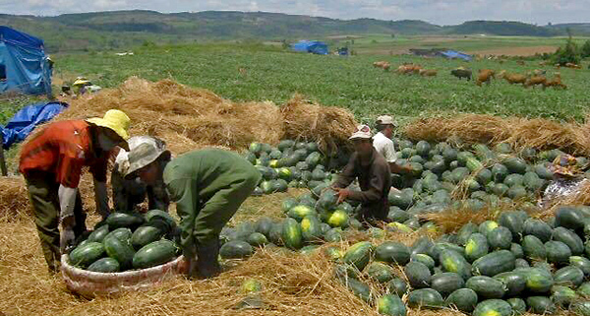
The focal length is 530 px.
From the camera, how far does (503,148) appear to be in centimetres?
1041

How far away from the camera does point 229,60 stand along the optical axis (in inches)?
2196

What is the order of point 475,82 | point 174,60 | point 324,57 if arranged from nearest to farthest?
point 475,82, point 174,60, point 324,57

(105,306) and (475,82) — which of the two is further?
(475,82)

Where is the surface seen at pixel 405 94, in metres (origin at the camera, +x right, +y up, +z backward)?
(5.83, 3.32, -28.00)

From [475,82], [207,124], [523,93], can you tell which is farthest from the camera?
[475,82]

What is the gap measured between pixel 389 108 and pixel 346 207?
45.1ft

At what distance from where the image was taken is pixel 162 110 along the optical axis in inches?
572

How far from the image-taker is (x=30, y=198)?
21.4 ft

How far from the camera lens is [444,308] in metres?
5.39

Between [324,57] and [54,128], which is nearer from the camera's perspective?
[54,128]

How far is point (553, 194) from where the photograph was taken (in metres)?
8.71

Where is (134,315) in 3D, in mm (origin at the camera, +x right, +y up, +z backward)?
(-1578, -1544, -5211)

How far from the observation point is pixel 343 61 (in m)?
62.3

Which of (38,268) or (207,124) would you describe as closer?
(38,268)

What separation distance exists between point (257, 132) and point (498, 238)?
8.92 metres

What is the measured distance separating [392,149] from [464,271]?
168 inches

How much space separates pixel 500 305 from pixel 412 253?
3.66 ft

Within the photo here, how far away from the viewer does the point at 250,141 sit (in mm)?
14133

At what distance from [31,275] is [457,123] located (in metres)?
8.47

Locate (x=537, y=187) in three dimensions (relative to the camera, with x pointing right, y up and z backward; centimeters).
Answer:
(419, -51, -919)

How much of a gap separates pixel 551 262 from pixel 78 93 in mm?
17608

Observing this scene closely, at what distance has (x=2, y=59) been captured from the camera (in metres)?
26.6
